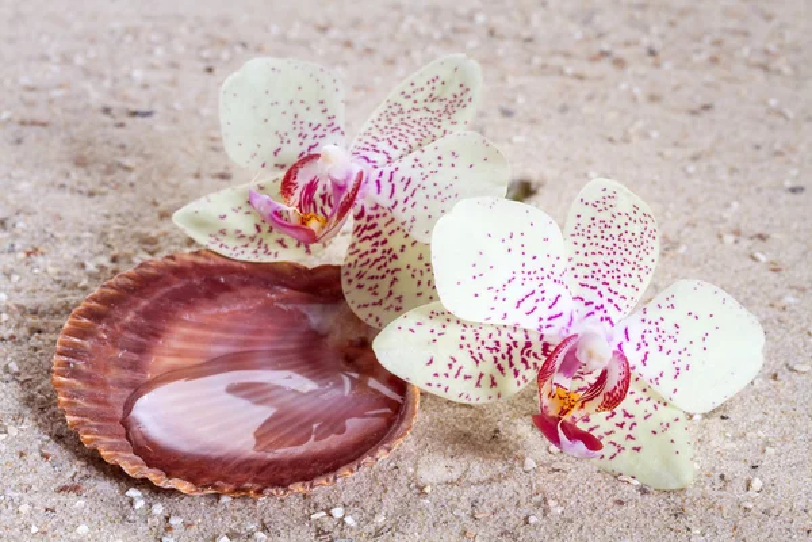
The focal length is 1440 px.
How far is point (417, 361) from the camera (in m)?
0.331
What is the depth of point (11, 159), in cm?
46.7
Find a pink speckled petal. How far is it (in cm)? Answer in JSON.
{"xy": [459, 355], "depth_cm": 33.4}
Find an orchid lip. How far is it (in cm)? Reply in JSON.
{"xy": [579, 390], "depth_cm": 33.3}
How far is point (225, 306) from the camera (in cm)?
37.2
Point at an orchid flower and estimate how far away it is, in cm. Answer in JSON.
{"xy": [577, 331], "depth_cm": 33.6}
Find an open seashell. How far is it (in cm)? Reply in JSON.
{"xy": [229, 378], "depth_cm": 35.9}
